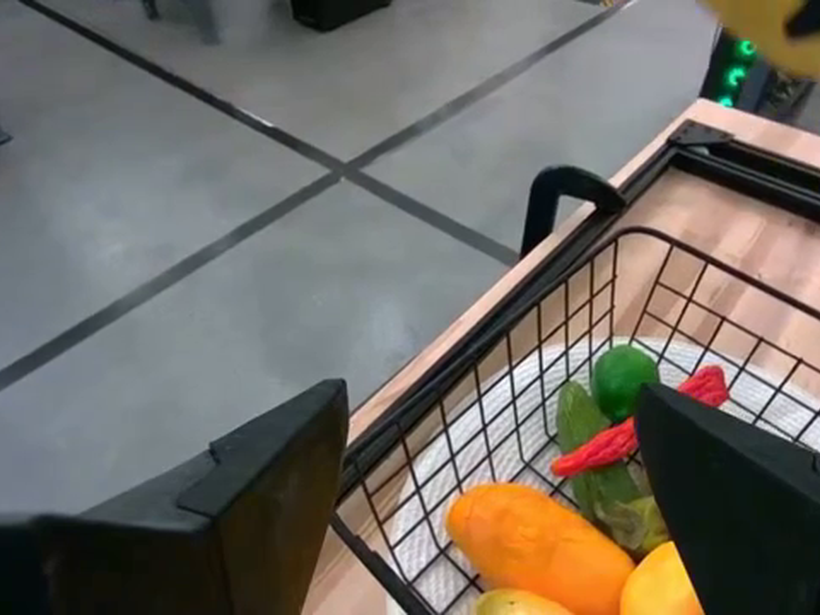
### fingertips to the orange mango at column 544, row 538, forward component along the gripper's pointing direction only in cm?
14.1

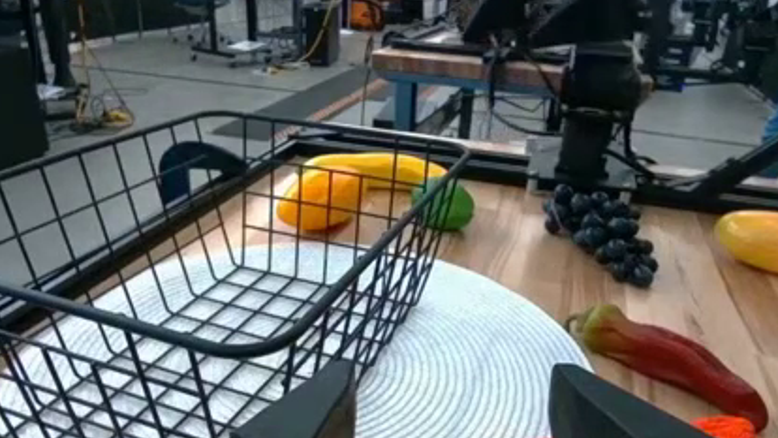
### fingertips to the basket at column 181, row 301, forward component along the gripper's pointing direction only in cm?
32.8

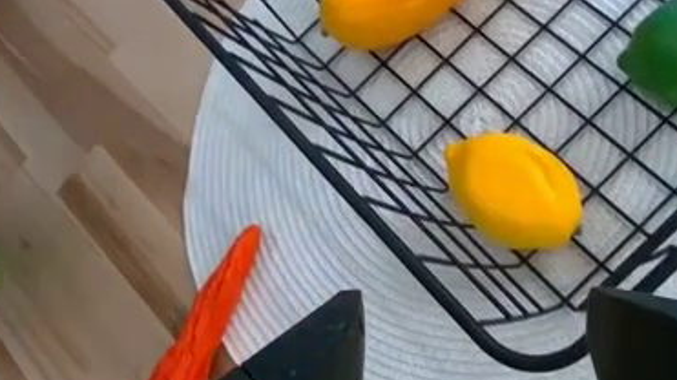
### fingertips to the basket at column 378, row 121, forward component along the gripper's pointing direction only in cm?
24.4

